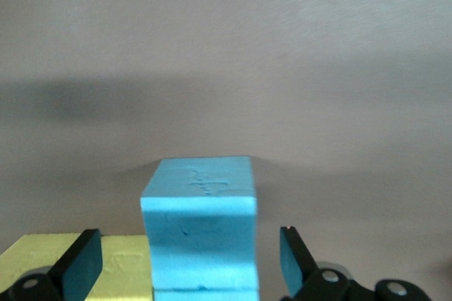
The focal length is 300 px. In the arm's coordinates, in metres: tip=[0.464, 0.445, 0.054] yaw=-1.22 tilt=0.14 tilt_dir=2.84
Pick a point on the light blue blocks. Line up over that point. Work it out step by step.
Light blue blocks: pixel (200, 233)
Where the gripper would land: (192, 230)
Offset right in the image: about 0.004 m
Offset up in the image: about -0.003 m
Image right, in the arm's axes = (cos(yaw), sin(yaw)) = (cos(-1.22), sin(-1.22)) = (0.344, -0.939)
Image up, in the arm's axes = (-sin(yaw), cos(yaw)) = (0.939, 0.344)
Move = offset right * image right + offset up * image up = 0.004 * (0.344, -0.939) + (-0.003) * (0.939, 0.344) = (-0.001, -0.005) m
Target = tip + move = (0.464, 0.445) + (-0.001, -0.005) = (0.463, 0.440) m
Length of the move = sqrt((-0.001)^2 + (-0.005)^2) = 0.005 m
Lined up before the move (within 0.02 m)? 0.005 < 0.02, so yes
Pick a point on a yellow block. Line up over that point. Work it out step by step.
Yellow block: pixel (115, 273)
Where the gripper would land: (192, 230)
Offset right in the image: about -0.054 m
Offset up in the image: about -0.046 m
Image right, in the arm's axes = (cos(yaw), sin(yaw)) = (cos(-1.22), sin(-1.22)) = (0.344, -0.939)
Image up, in the arm's axes = (-sin(yaw), cos(yaw)) = (0.939, 0.344)
Move = offset right * image right + offset up * image up = -0.054 * (0.344, -0.939) + (-0.046) * (0.939, 0.344) = (-0.062, 0.035) m
Target = tip + move = (0.464, 0.445) + (-0.062, 0.035) = (0.402, 0.480) m
Length of the move = sqrt((-0.062)^2 + 0.035^2) = 0.071 m
Lined up before the move (within 0.02 m)? 0.071 >= 0.02, so no
